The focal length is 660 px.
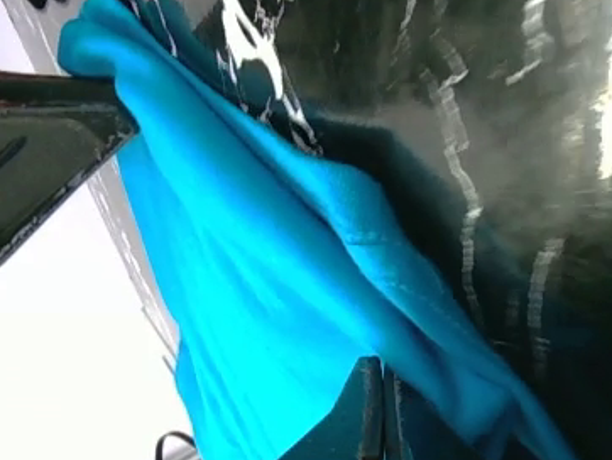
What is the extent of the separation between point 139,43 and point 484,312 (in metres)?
0.161

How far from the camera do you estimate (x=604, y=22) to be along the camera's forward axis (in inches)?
2.81

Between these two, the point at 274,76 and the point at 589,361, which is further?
the point at 274,76

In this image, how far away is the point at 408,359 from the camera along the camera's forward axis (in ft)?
0.412

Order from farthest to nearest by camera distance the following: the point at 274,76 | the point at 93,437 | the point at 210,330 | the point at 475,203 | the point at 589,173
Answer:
the point at 93,437 → the point at 210,330 → the point at 274,76 → the point at 475,203 → the point at 589,173

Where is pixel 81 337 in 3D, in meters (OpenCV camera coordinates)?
(-0.271, 0.132, 0.840)

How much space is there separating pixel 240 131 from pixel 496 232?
0.092 m

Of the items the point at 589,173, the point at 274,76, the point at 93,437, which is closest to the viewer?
the point at 589,173

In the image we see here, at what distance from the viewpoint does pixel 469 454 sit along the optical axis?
0.084 meters

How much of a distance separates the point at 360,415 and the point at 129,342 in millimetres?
821

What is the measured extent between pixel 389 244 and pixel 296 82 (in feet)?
0.146

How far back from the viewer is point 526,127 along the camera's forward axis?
0.090m

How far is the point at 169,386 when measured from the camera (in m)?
0.952

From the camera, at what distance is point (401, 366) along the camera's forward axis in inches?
4.97

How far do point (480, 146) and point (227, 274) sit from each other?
130 millimetres

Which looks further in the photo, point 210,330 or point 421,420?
point 210,330

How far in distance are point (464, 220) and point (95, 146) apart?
6.81 inches

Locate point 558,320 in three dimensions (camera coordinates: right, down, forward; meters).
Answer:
(0.040, 0.014, 0.101)

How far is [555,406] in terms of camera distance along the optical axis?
11.2 centimetres

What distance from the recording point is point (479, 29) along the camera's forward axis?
0.296 feet

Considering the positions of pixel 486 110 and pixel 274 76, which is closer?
pixel 486 110

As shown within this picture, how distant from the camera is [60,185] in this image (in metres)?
0.253

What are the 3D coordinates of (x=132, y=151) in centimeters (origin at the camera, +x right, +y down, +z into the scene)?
(-6.8, -3.1, 27.6)
